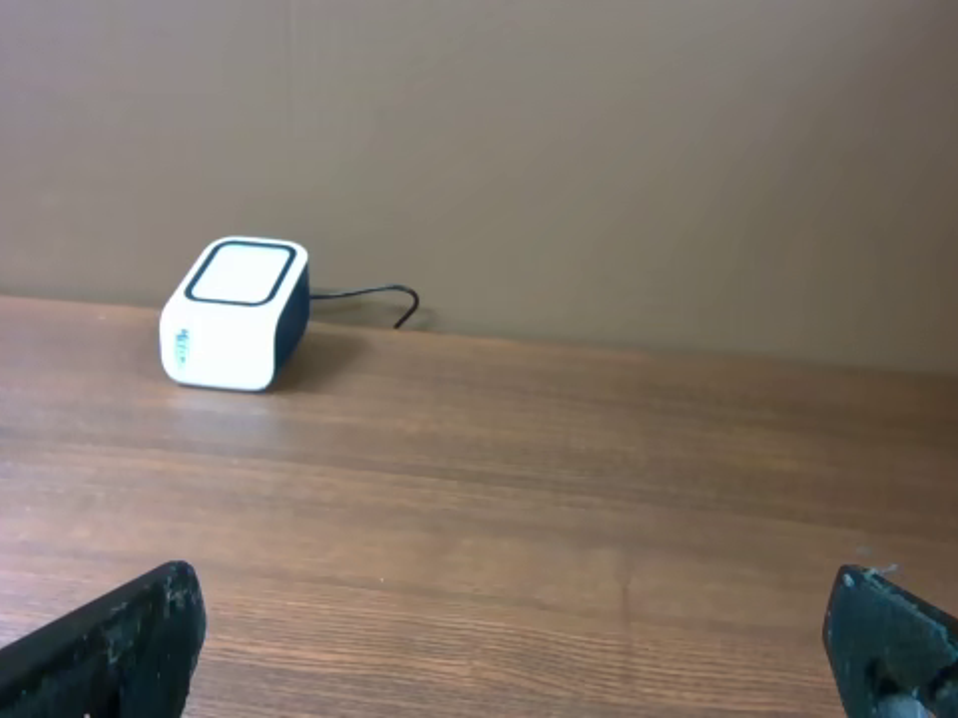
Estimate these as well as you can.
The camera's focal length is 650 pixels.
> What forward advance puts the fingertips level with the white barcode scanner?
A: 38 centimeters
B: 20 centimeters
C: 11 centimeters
A
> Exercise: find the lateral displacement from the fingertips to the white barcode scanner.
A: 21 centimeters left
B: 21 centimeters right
A
